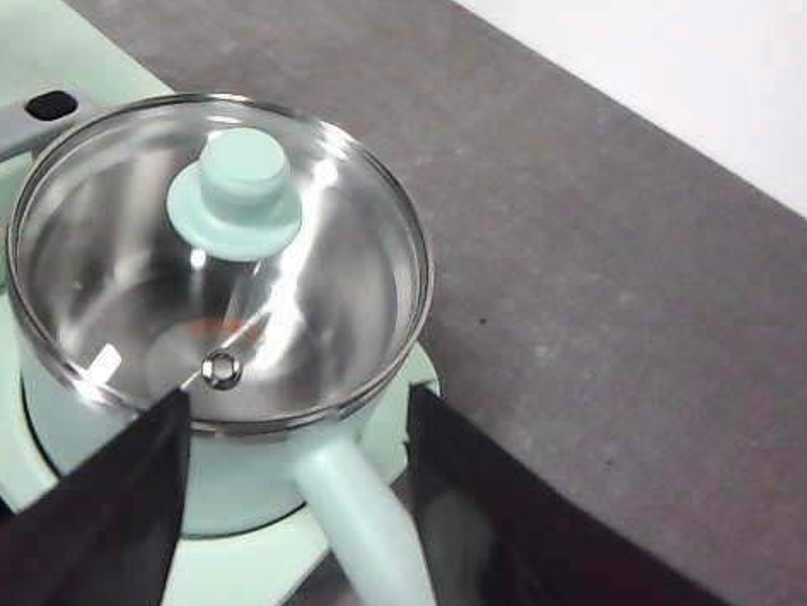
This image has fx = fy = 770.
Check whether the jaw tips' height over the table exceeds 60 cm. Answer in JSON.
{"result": false}
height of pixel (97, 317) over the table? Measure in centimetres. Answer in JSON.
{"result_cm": 8.9}
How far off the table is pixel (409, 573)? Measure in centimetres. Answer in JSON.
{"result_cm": 12.0}
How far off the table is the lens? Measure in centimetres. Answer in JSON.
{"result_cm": 36.1}
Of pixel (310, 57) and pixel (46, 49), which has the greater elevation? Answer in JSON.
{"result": "pixel (46, 49)"}
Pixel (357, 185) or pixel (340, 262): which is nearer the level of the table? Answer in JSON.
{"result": "pixel (340, 262)"}
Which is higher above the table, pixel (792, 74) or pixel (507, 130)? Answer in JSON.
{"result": "pixel (792, 74)"}
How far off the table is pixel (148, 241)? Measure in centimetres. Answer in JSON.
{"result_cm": 10.4}
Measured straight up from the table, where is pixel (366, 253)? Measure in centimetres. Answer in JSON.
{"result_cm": 12.4}
